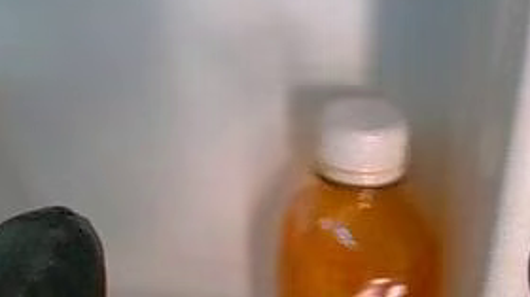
Looking at the gripper camera image, is the white cap located at (364, 131) narrower than 4 cm? Answer yes or no.
=> yes
Toward the orange juice bottle, does the white cap located at (364, 131) need to move up or down in the image?
=> down
